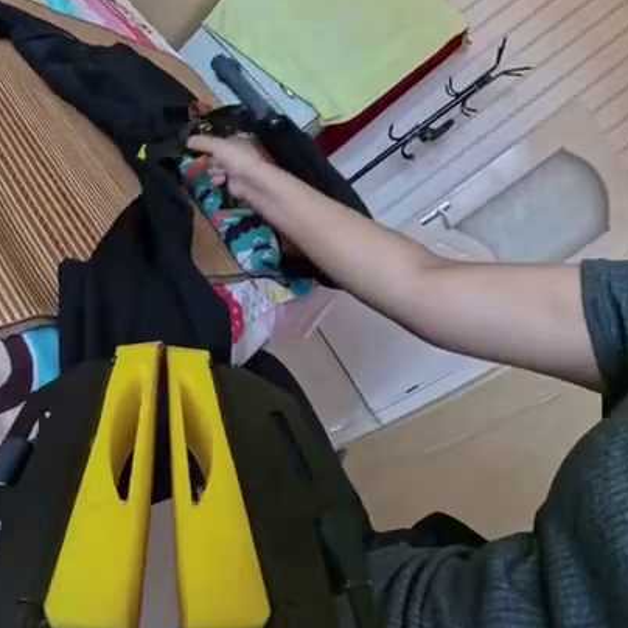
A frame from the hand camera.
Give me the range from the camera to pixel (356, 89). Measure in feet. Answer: Depth: 7.7 feet.
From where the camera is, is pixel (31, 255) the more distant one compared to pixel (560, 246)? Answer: no
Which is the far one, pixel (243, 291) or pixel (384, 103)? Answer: Pixel (384, 103) is further.
